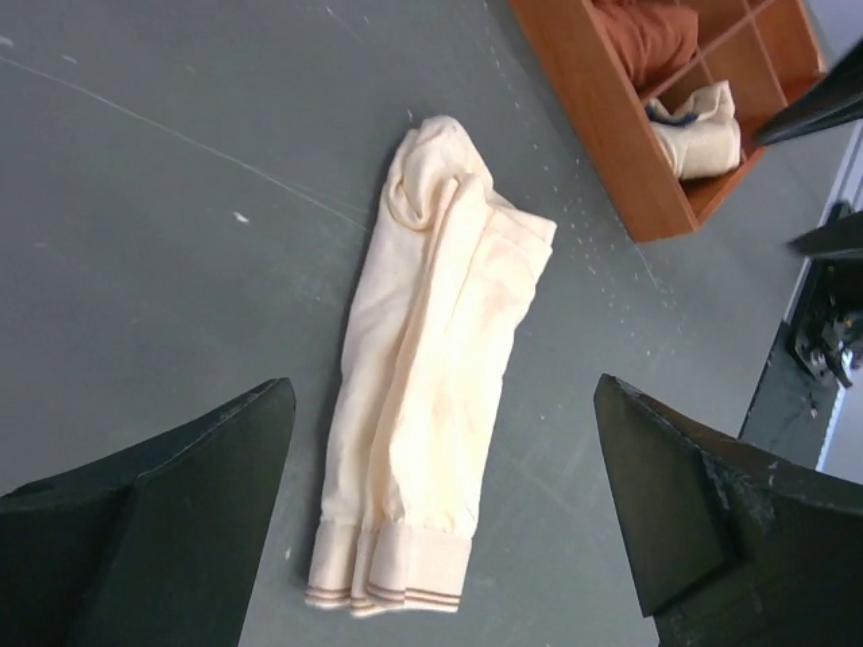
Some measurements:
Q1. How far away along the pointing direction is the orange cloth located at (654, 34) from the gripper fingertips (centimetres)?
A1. 27.5 cm from the fingertips.

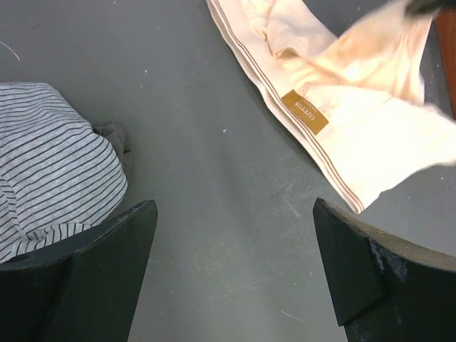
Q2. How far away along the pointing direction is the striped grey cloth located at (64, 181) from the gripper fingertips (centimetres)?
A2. 6.1 cm from the fingertips.

